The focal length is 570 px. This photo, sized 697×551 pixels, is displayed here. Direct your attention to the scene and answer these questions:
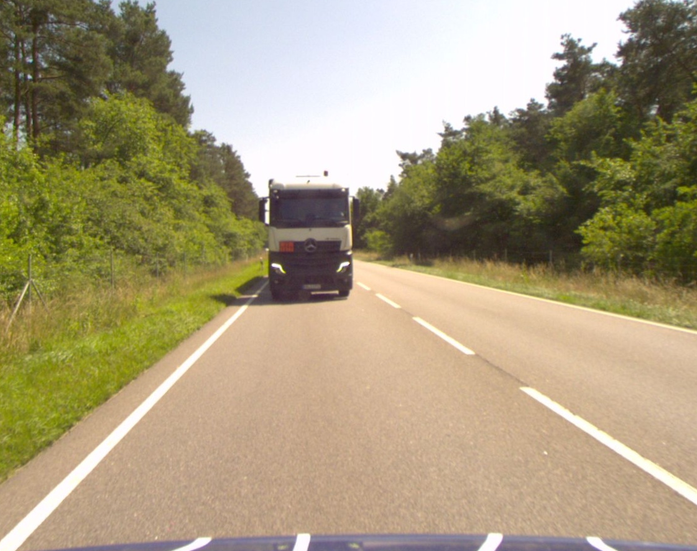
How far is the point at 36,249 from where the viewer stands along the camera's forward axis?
15097 mm

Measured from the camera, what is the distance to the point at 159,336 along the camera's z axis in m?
9.73

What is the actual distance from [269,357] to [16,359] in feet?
12.0

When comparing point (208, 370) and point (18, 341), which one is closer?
point (208, 370)

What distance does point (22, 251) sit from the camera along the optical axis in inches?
593

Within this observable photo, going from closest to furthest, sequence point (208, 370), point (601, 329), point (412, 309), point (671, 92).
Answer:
point (208, 370), point (601, 329), point (412, 309), point (671, 92)

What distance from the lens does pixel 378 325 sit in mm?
11840

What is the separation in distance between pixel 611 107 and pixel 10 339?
39.8 m

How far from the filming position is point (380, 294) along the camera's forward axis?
61.5ft

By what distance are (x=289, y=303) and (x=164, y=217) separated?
13.4 meters

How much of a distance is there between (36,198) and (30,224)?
6.84ft

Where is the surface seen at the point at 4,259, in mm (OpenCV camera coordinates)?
(-9178, -445, 14249)

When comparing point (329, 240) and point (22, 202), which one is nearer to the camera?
point (329, 240)

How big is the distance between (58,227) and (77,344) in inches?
388

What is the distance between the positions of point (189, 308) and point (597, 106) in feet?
113

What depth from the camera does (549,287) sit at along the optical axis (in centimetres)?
2035

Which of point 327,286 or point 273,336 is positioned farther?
point 327,286

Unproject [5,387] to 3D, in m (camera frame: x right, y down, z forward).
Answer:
(-4.22, 1.36, 6.64)

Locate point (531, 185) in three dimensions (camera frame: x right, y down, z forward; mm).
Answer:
(11955, -6106, 38707)

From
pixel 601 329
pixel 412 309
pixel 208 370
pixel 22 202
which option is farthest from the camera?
pixel 22 202

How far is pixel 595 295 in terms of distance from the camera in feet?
58.5

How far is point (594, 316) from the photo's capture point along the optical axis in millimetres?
12671

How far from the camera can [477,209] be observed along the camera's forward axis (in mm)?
39886
